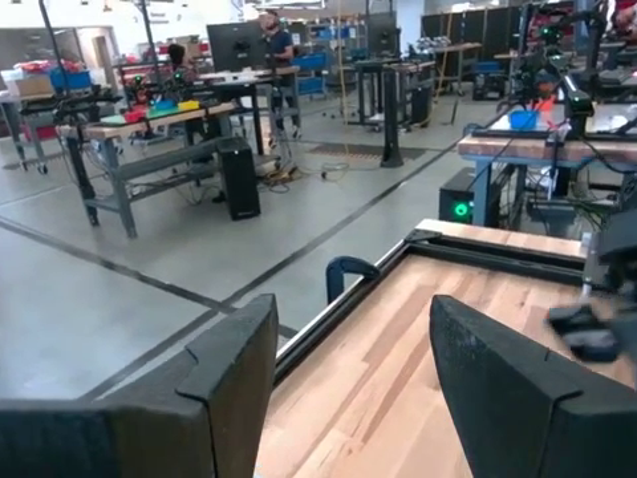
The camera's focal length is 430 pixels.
est. distance the surface at 140,231 to the surface at 585,287 = 11.4 ft
3D distance between the surface at 585,159 and the surface at 404,222 = 5.8 ft
the surface at 35,376 vs the surface at 150,125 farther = The surface at 150,125
real distance the surface at 150,125 to the surface at 35,376 = 6.3 ft
the surface at 404,222 z-depth = 10.7 ft
